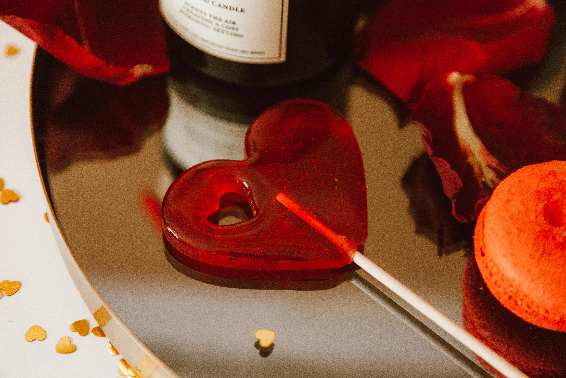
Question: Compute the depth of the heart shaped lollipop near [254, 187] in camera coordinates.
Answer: 20.7 cm

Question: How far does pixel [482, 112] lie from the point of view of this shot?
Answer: 23.1 cm

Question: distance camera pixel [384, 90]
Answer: 24.4 cm

